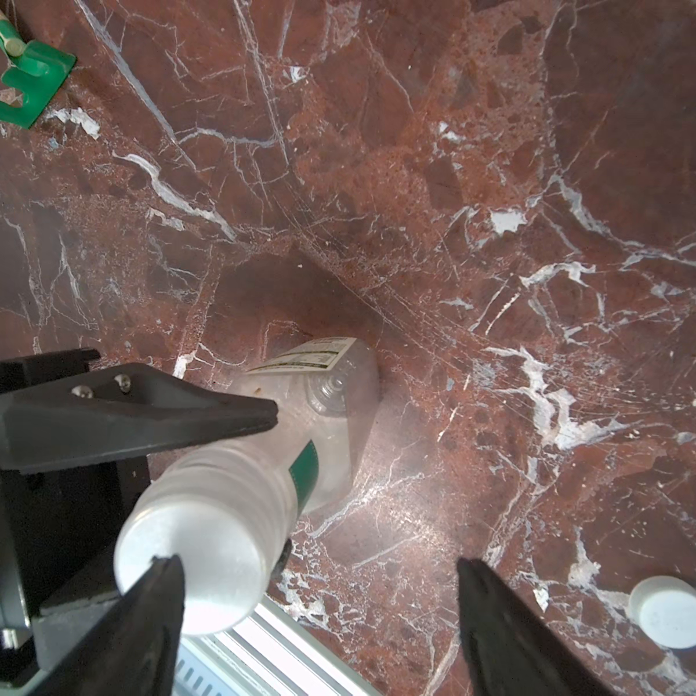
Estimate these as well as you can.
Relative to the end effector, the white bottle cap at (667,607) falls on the right.
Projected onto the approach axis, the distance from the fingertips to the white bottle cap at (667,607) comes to 9.5 cm.
